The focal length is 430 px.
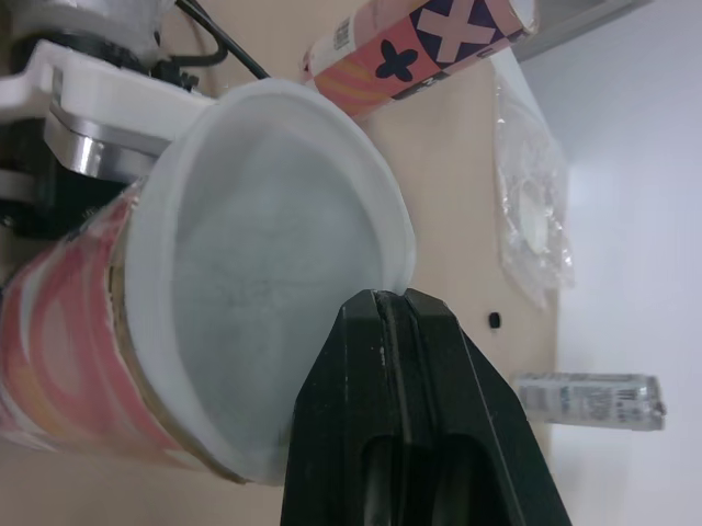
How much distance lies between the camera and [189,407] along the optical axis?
66 mm

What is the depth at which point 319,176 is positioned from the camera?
0.107 metres

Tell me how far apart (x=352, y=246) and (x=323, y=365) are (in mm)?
48

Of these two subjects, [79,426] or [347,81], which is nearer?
[79,426]

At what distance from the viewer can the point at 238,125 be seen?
8.3 centimetres

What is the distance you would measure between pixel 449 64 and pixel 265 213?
20.8 centimetres

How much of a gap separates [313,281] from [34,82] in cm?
9.9

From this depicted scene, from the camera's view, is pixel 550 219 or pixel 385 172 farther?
pixel 550 219

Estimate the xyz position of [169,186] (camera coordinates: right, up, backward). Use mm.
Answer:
(-28, 12, -66)

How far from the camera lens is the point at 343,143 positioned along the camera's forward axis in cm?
10.4

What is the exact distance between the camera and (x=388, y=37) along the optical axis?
25.9cm

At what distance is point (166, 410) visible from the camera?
0.067m

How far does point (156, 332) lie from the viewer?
0.063 m

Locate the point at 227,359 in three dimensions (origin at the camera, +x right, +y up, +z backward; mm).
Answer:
(-27, -20, -94)

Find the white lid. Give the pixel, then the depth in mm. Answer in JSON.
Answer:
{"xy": [263, 285], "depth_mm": 105}

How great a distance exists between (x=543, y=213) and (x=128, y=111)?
23.57 inches

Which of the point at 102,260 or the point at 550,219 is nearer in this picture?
the point at 102,260

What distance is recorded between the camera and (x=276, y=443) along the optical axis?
8.3cm
